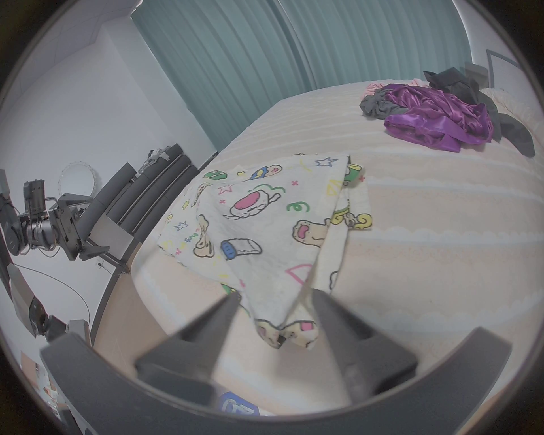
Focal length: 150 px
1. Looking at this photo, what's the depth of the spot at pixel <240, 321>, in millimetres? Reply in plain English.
The spot at pixel <240, 321> appears at a camera distance of 115 millimeters.
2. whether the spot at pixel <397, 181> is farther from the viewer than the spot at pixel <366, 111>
No
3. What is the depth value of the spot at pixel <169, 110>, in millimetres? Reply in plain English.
Relative to the camera, the spot at pixel <169, 110> sits at a depth of 1343 millimeters.
